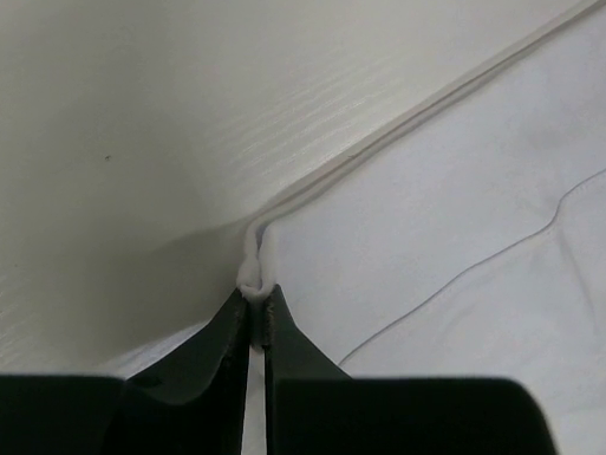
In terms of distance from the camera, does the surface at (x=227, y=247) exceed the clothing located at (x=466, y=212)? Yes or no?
No.
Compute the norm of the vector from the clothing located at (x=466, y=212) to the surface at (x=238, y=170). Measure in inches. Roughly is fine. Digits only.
4
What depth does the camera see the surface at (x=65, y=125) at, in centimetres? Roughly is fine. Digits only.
11
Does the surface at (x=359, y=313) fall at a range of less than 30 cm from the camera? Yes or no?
Yes.
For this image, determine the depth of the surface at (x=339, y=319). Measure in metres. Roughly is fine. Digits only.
0.17
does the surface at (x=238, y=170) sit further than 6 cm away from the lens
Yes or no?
Yes.
